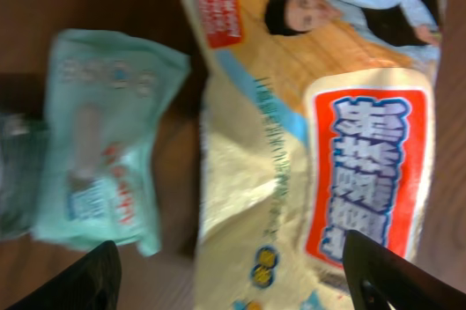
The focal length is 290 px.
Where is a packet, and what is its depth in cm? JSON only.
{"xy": [318, 121], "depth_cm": 12.7}
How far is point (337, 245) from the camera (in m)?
0.136
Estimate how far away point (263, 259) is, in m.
0.146
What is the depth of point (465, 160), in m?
0.187
